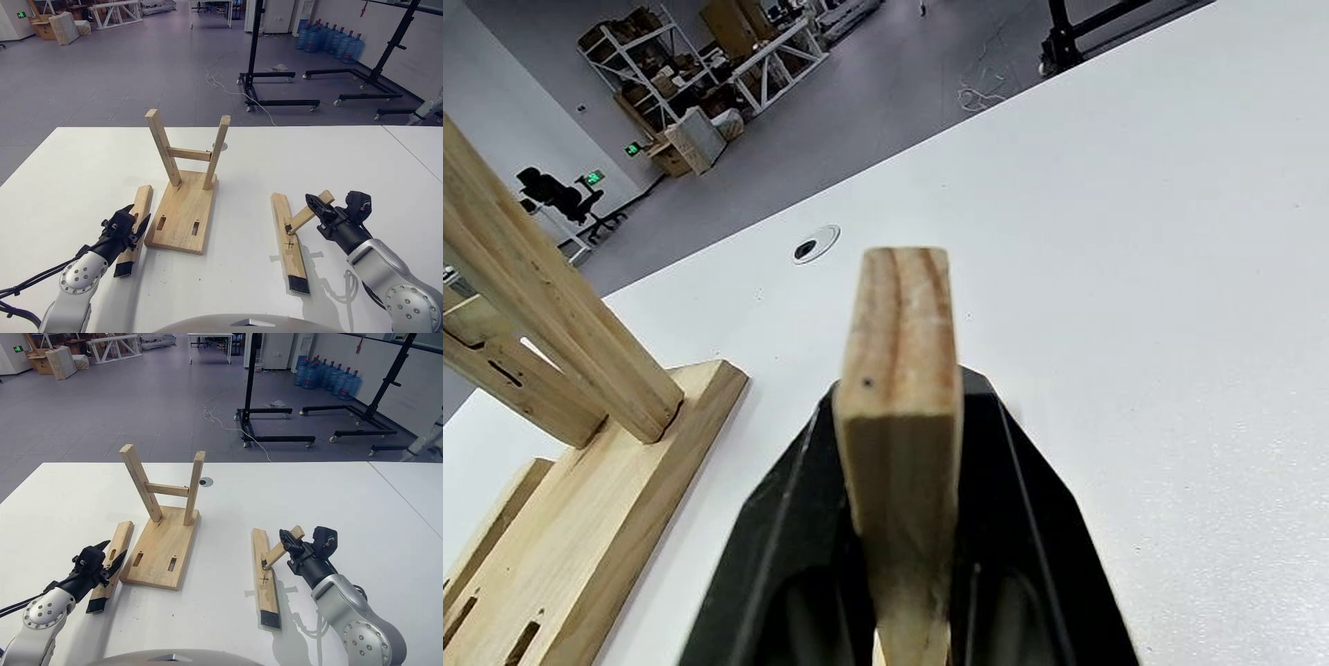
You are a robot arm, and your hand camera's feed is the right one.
Who's farther from the camera here, the short crossbar at 899,335 or the surface at 1138,220? Answer: The surface at 1138,220.
Tell me the distance from the viewpoint to the surface at 1086,371. Answer: Around 19.2 centimetres.
How far does the camera sit from the surface at 1136,369? Answer: Around 18.2 centimetres.
what is distance between the short crossbar at 899,335 and the surface at 1210,309 Answer: Around 18.1 centimetres.
Which would the camera see as farther away: the surface at 738,392 or the surface at 1245,504? Answer: The surface at 738,392.
The surface at 1210,309 — depth? Answer: Around 18.3 centimetres.
What's the range from the camera to the surface at 471,540? Answer: Around 31.4 centimetres.
how far is the surface at 1136,369 from the surface at 1138,220 in real life Answer: Around 9.9 centimetres.
